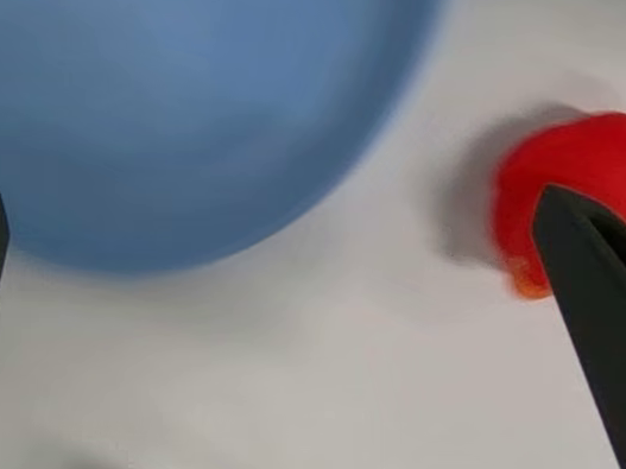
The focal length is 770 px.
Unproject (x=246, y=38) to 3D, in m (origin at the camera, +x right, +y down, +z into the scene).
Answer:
(-0.022, -0.062, 0.243)

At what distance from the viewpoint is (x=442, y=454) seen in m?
0.24

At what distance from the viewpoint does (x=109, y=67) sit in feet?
0.82

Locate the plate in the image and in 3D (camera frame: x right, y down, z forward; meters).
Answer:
(140,29), at (-0.057, -0.067, 0.248)

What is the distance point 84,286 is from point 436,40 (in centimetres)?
13.9

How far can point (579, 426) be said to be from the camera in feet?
0.77

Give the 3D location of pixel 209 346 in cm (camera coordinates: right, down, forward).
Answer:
(-3.5, 3.7, 25.1)

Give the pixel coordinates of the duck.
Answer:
(585, 171)

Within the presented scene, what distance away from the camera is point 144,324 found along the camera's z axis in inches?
10.01

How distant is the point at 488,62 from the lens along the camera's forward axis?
0.770ft

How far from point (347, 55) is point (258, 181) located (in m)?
0.05

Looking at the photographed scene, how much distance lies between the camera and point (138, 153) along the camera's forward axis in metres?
0.25

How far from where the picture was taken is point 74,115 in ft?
0.83

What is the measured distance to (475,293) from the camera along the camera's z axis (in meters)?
0.24

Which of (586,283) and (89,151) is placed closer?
(586,283)

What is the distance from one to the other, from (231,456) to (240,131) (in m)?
0.11

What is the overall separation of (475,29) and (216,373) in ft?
0.44
